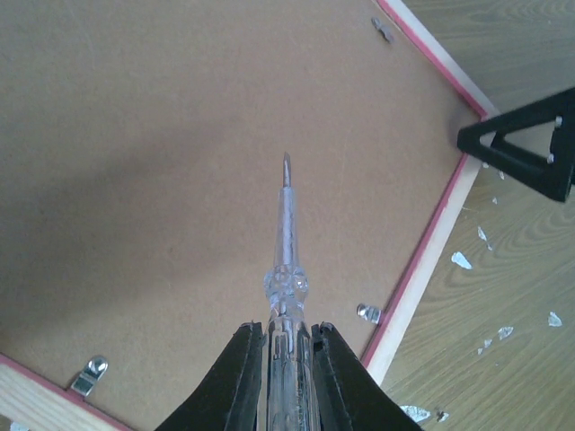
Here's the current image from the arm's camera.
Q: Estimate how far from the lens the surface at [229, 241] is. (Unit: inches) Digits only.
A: 7
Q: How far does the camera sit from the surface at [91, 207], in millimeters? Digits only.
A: 171
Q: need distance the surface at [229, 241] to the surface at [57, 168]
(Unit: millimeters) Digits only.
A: 90
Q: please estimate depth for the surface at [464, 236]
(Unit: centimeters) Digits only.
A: 27
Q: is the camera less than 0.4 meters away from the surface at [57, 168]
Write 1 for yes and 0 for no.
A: 1
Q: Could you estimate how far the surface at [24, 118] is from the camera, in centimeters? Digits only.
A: 16
